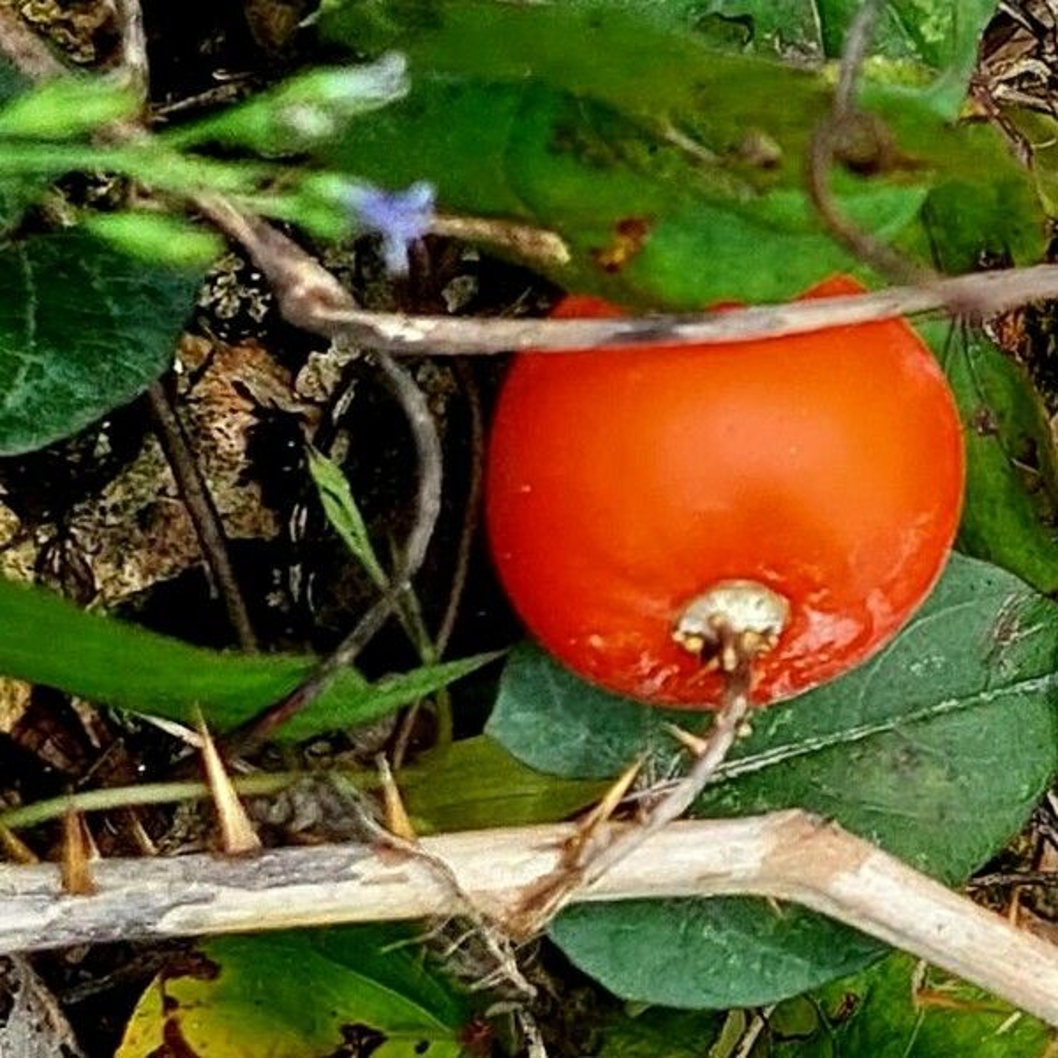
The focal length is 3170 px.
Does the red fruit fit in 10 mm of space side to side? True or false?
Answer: false
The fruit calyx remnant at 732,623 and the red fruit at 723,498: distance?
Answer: Somewhere around 9 mm.
